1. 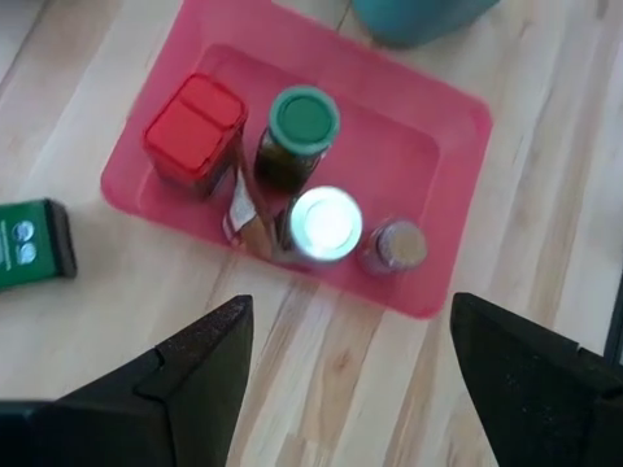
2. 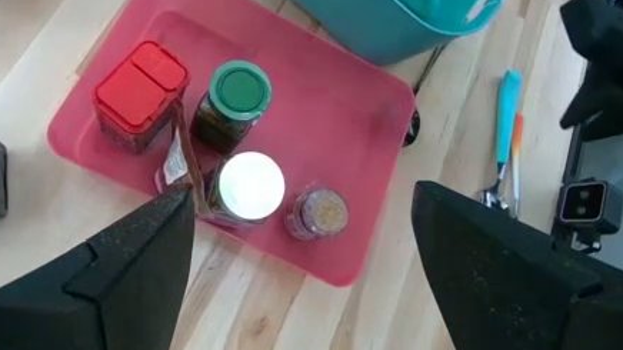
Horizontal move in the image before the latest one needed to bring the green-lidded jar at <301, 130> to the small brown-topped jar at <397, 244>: right.
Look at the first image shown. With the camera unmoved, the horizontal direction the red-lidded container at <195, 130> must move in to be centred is right.
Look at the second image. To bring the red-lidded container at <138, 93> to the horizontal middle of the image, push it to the right.
